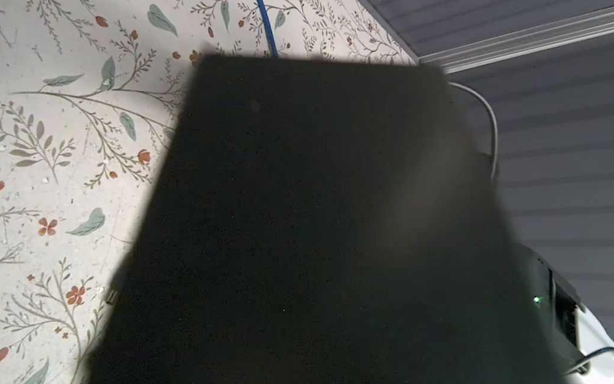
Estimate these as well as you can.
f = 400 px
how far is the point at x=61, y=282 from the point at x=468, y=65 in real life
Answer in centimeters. It comes to 89.1 centimeters.
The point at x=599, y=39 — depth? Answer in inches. Roughly 30.2 inches from the viewpoint.
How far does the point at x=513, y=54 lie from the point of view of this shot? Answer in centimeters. About 85.1 centimeters from the camera.
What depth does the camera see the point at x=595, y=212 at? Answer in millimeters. It's about 742 millimeters away.
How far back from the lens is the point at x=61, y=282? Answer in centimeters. Looks like 28.6 centimeters.
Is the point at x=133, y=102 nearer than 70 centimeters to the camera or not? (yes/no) yes
